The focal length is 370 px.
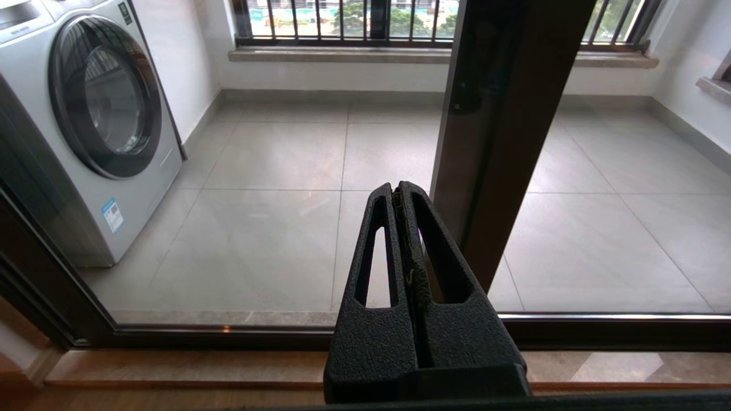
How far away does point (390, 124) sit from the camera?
6.589ft

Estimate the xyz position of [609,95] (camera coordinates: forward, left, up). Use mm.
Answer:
(2070, -1397, 655)

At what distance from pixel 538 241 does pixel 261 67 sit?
1731 mm

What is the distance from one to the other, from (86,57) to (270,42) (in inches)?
50.86

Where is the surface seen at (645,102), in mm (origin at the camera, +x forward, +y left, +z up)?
(2073, -1612, 618)

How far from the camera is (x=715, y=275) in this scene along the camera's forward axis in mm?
1247

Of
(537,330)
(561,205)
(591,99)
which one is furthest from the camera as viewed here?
(591,99)

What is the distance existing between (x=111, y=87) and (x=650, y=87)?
2549 millimetres

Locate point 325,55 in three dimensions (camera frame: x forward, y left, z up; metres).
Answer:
(2.046, 0.224, 0.864)

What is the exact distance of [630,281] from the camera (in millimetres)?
1255

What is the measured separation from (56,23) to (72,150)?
12.27 inches

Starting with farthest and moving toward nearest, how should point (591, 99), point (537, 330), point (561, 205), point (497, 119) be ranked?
1. point (591, 99)
2. point (561, 205)
3. point (537, 330)
4. point (497, 119)

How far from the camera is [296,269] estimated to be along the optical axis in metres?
1.28

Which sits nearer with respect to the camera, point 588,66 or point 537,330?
point 537,330

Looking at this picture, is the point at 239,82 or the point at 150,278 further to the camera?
the point at 239,82

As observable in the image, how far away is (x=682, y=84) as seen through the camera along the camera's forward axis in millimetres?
1930

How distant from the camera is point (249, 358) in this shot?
37.24 inches

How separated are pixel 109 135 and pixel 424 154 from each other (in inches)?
50.32

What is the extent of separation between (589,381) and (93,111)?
147.9 cm

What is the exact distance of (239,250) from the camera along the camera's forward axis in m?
1.33

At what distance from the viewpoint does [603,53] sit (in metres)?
2.03

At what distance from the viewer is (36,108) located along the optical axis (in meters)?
0.86
